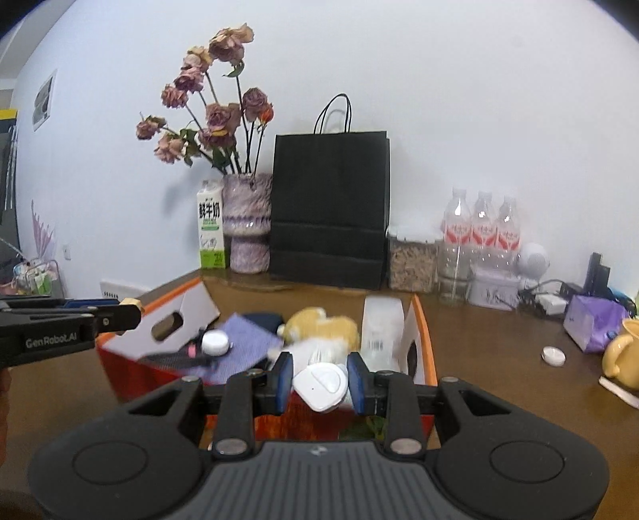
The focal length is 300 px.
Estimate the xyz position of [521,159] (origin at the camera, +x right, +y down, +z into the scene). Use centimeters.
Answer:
(47.5, -30.6, 53.5)

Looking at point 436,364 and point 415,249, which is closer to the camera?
point 436,364

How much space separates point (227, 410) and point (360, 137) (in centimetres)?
59.1

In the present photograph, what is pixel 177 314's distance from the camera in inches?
15.20

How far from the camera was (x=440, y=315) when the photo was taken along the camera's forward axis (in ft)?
1.67

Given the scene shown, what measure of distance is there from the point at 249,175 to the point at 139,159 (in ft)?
1.95

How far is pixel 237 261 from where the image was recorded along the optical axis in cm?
72.9

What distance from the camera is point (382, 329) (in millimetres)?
299

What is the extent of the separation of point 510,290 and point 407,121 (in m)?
0.45

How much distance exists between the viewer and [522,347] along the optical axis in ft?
1.27

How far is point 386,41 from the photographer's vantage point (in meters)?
0.53

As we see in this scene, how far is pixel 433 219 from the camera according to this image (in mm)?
657

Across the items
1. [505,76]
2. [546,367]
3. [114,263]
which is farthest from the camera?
[114,263]

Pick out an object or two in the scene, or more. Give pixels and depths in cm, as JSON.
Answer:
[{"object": "white plastic lid", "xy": [320, 385], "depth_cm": 12.7}, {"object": "white cap", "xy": [553, 355], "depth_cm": 34.2}, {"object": "blue cloth", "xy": [247, 340], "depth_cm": 34.5}]

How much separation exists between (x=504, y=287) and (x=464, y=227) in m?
0.16

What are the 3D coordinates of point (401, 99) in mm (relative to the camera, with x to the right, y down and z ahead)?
(191, -448, 582)

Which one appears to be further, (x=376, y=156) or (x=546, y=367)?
(x=376, y=156)

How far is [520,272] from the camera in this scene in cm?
57.0
